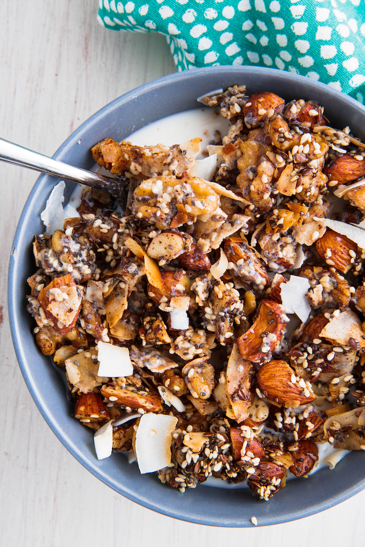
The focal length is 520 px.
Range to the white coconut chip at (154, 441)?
20.6 cm
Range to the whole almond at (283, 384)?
20.3 cm
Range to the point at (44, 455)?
24.9 cm
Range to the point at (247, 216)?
20.5 cm
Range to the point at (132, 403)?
20.3 cm
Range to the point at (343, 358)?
20.8 cm
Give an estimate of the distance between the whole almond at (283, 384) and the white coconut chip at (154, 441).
5.5 cm
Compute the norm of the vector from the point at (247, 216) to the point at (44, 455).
14.8 cm
